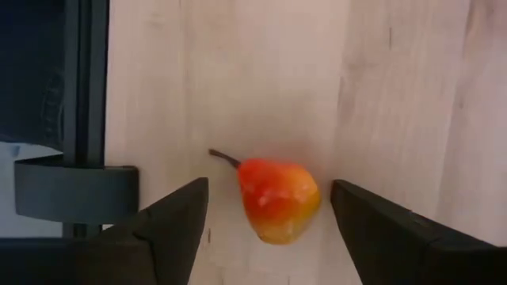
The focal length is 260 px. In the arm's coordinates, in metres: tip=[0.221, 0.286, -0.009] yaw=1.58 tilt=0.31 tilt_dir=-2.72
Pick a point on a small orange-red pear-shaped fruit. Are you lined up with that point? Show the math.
Small orange-red pear-shaped fruit: pixel (280, 194)
Spot straight below the gripper: (276, 188)
Offset right in the image ≈ 0.002 m
Offset up in the image ≈ 0.004 m
Image right, in the arm's axes = (cos(yaw), sin(yaw)) = (cos(1.58), sin(1.58)) = (-0.009, 1.000)
Image up, in the arm's axes = (-sin(yaw), cos(yaw)) = (-1.000, -0.009)
Move = offset right × image right + offset up × image up = 0.002 × (-0.009, 1.000) + 0.004 × (-1.000, -0.009) = (-0.004, 0.002) m
New position = tip + move = (0.221, 0.286) + (-0.004, 0.002) = (0.217, 0.288) m
Distance to move = √((-0.004)² + 0.002²) = 0.004 m
Lined up (within 0.02 m)? 0.004 < 0.02, so yes
